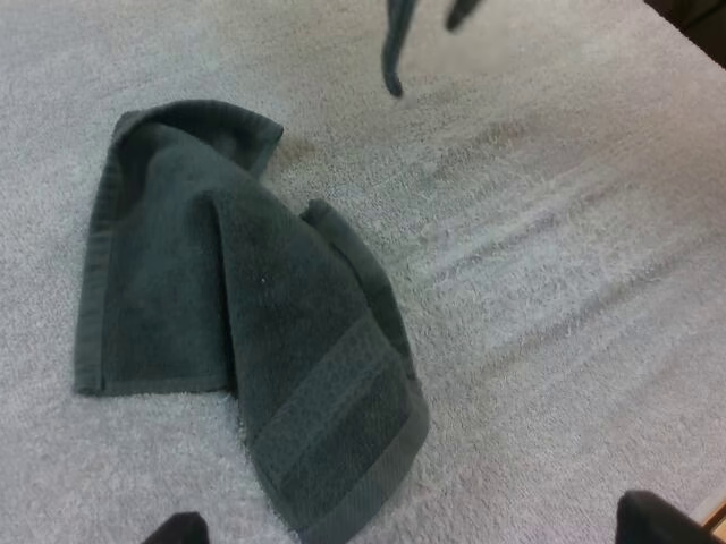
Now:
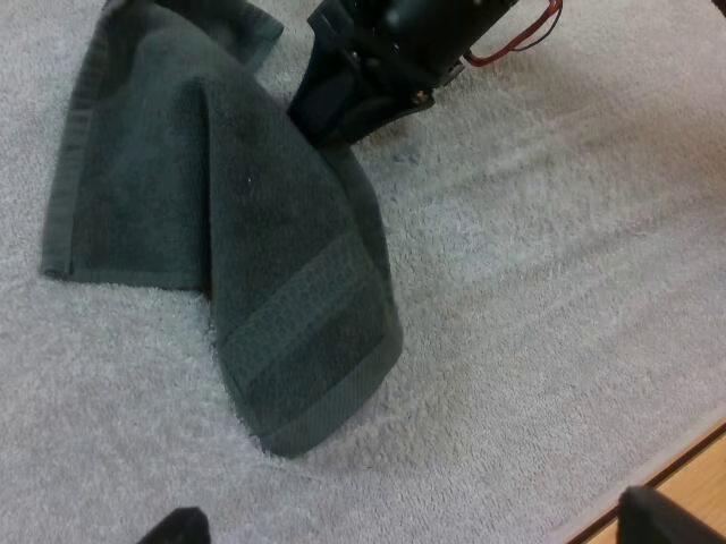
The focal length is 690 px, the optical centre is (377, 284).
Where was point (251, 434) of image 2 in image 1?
[289, 530]
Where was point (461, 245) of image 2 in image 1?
[478, 315]
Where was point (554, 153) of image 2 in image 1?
[557, 212]
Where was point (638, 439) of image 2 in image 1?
[680, 489]
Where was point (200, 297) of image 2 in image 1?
[227, 397]
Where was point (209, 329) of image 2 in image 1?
[239, 427]
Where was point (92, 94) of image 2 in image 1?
[110, 215]
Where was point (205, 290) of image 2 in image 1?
[232, 389]
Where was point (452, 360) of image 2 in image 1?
[481, 430]
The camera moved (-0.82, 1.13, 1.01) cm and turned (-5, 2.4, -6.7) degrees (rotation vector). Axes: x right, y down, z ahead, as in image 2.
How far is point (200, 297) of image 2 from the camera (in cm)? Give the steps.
In image 1: (227, 397)
Lens distortion: small
Without the rotation = (227, 397) rotated by (5, -2.4, 6.7) degrees = (189, 317)
Parallax in y = 317 - 297 = 20 px
Pixels from centre = 317 - 284 = 33 px
Depth = (focal length * move down - pixels from centre * move ahead) / parallax = (690 * 1.13 - 33 * 1.01) / 20 = (779.7 - 33.33) / 20 = 746.37 / 20 = 37.3 cm
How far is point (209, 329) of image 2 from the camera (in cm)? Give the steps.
In image 1: (239, 427)
Lens distortion: small
Without the rotation = (239, 427) rotated by (5, -2.4, 6.7) degrees = (198, 348)
Parallax in y = 348 - 329 = 19 px
Pixels from centre = 348 - 284 = 64 px
Depth = (focal length * move down - pixels from centre * move ahead) / parallax = (690 * 1.13 - 64 * 1.01) / 19 = (779.7 - 64.64) / 19 = 715.06 / 19 = 37.6 cm
